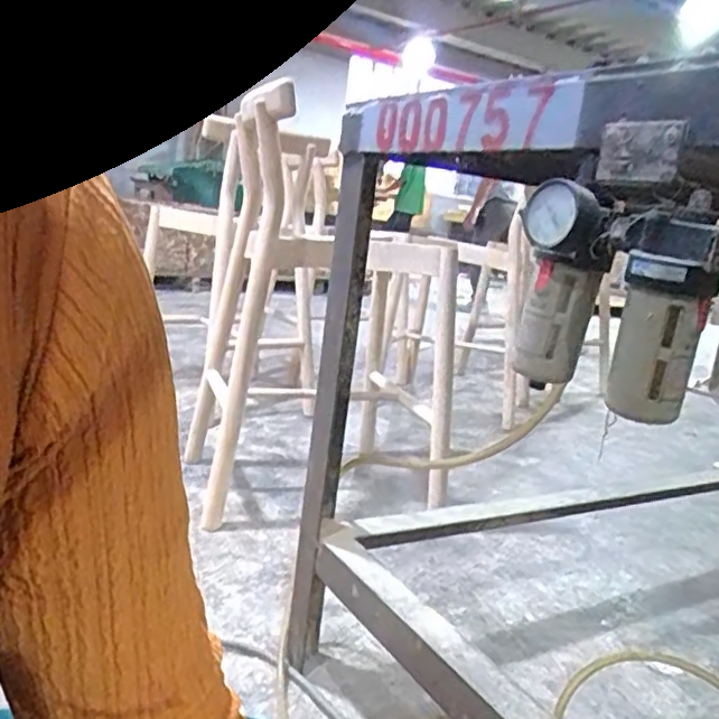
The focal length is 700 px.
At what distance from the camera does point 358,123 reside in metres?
0.775

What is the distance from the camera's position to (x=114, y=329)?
237 millimetres

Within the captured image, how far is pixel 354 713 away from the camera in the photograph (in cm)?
91.0

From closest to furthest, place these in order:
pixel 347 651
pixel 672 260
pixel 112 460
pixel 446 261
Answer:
pixel 112 460 → pixel 672 260 → pixel 347 651 → pixel 446 261

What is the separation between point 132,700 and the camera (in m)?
0.286

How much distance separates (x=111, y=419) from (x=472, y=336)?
2698mm

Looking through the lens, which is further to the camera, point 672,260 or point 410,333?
point 410,333

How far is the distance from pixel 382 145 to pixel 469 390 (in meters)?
1.960

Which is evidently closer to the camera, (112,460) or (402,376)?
(112,460)

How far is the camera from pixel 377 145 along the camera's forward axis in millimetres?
749

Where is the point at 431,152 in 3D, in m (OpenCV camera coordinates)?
(0.069, -0.198, 0.669)

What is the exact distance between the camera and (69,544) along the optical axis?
25.2cm

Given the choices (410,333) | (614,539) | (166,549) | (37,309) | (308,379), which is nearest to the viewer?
(37,309)

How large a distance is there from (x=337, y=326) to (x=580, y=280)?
0.368 meters

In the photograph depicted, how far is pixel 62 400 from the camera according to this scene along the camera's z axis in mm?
224

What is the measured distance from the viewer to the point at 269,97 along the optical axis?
46.82 inches

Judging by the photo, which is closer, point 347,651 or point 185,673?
point 185,673

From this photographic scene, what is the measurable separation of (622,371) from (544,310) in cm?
7.9

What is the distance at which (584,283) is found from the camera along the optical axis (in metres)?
0.533

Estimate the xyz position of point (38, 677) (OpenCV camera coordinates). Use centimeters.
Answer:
(-12.8, 12.6, 27.8)

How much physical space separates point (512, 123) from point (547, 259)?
0.421 feet

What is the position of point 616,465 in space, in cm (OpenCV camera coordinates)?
(75.5, 31.1, 204.6)
